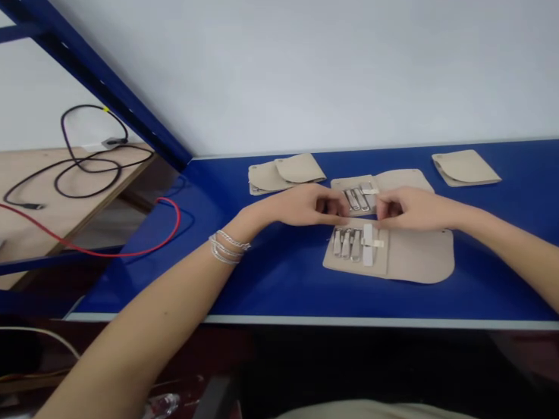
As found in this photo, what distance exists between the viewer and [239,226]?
302mm

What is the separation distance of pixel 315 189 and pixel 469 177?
254 millimetres

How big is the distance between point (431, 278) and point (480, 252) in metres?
0.080

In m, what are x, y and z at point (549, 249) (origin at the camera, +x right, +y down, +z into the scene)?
(0.253, 0.052, 0.184)

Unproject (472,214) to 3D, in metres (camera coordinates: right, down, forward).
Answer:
(0.206, 0.008, 0.224)

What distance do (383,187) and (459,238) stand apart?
146mm

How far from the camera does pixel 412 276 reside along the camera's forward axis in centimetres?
26.6

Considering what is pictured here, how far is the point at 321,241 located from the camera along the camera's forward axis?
33.7cm

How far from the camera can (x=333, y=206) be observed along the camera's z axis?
35.0cm

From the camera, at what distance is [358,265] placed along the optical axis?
11.45 inches

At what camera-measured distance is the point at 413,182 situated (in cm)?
35.7

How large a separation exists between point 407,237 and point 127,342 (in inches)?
12.72

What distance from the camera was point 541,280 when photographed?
0.628ft

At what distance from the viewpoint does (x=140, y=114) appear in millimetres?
457

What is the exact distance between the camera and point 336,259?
0.305 metres

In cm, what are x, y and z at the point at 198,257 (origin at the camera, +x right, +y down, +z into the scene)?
(-8.6, 7.0, 29.7)
